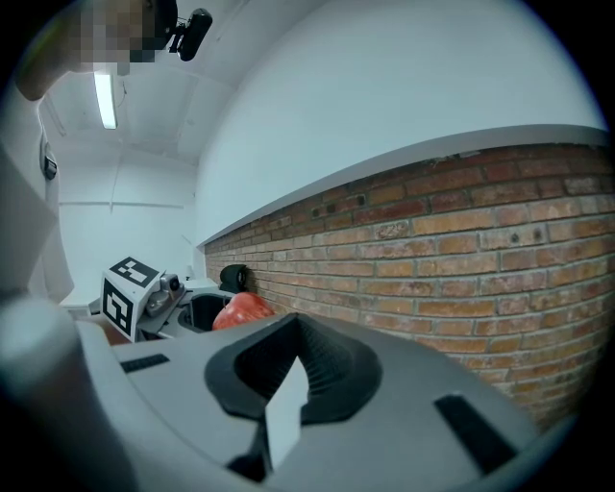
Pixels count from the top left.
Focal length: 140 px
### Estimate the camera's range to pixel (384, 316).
39.8 centimeters.

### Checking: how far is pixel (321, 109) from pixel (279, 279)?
I'd say 75.5 centimeters.

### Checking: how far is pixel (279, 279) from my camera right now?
I'd say 74.4 centimeters.

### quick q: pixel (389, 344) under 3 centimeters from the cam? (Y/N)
N

